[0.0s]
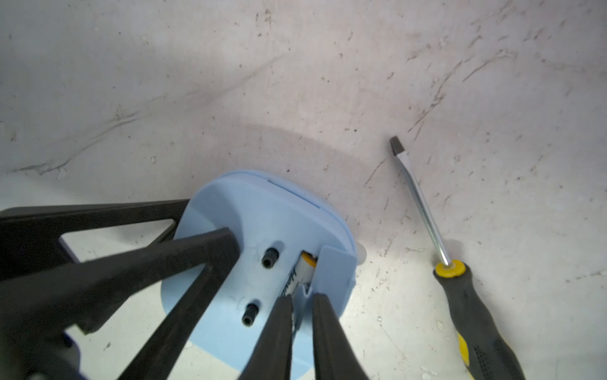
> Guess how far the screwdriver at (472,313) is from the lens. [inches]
4.4
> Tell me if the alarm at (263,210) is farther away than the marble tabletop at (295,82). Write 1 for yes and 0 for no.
0
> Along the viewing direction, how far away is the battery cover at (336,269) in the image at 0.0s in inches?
3.7
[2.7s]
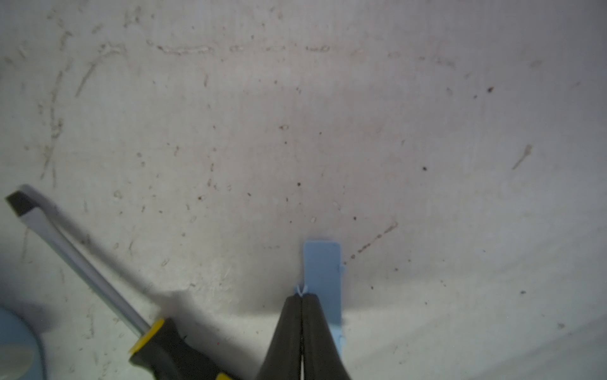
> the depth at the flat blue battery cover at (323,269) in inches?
3.9
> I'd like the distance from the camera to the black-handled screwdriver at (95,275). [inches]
3.7
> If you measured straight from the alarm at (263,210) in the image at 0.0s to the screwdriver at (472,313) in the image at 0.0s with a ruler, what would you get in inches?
4.8
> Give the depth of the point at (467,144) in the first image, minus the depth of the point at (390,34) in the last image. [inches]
1.3
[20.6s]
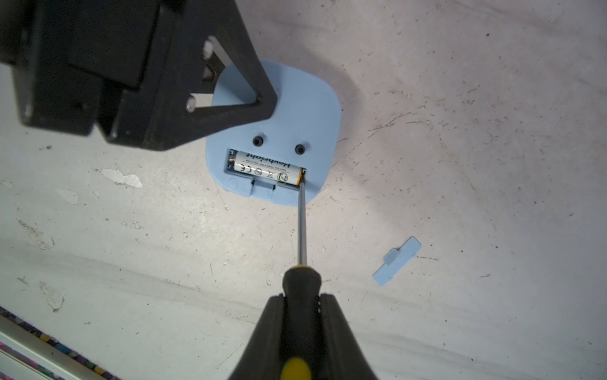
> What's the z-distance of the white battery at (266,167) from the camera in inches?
6.1
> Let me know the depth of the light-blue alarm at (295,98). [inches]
5.7
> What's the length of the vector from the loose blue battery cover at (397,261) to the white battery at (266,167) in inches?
6.6
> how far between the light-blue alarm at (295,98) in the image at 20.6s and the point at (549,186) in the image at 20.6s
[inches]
10.9
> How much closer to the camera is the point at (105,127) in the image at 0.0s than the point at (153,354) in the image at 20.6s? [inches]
3.0
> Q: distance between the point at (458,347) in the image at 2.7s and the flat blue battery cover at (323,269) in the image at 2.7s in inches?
3.3
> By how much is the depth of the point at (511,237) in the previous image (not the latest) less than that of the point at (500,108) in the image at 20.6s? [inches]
3.8
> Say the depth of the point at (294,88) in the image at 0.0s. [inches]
4.9
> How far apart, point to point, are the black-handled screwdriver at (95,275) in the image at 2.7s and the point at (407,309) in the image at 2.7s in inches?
5.8
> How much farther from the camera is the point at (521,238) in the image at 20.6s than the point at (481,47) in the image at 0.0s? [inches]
4.7
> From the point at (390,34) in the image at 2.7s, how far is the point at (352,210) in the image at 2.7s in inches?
2.7
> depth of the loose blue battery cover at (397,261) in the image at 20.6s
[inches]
8.7
